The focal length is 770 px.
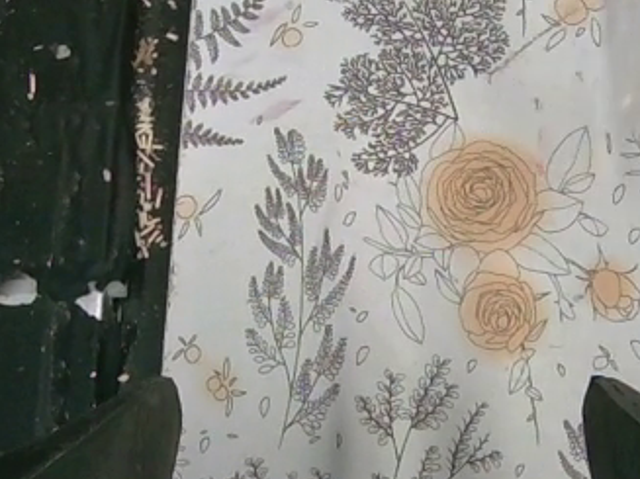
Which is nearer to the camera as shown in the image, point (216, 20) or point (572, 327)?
point (572, 327)

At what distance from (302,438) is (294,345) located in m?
0.03

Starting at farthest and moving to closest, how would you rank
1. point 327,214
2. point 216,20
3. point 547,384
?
point 216,20
point 327,214
point 547,384

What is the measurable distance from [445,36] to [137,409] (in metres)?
0.20

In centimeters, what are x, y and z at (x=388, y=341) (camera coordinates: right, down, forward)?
(2.3, 3.4, 25.8)

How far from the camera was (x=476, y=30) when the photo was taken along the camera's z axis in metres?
0.28

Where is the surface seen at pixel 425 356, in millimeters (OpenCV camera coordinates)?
(36, 39, 255)

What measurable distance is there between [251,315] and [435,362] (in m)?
0.07

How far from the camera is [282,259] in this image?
0.27 metres

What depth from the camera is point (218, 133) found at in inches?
11.14

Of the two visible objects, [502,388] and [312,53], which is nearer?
[502,388]

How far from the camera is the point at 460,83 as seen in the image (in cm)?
27.6

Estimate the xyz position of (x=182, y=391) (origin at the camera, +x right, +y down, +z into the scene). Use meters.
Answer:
(-0.046, 0.052, 0.262)

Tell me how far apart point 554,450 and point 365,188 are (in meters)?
0.11

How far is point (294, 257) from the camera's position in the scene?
0.881 ft

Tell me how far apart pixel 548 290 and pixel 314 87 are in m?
0.11

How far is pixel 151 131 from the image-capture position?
11.76 inches

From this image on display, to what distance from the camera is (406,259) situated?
0.26 meters

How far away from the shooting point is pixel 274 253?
270mm

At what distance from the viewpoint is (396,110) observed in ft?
0.91

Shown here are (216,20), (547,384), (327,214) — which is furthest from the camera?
(216,20)

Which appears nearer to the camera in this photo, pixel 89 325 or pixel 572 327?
pixel 572 327

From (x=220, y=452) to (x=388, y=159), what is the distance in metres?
0.12
